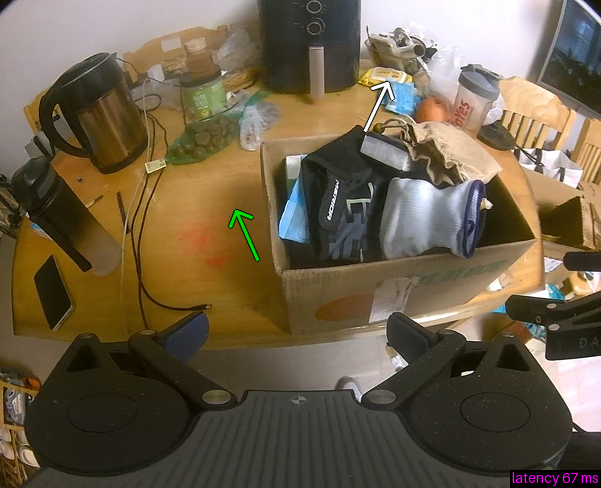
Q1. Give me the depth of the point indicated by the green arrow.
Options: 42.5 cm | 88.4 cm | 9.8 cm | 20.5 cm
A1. 42.5 cm

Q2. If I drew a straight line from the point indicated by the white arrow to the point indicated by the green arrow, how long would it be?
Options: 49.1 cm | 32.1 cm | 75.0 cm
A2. 49.1 cm

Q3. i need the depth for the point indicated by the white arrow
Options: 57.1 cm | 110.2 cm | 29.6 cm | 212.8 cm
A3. 57.1 cm

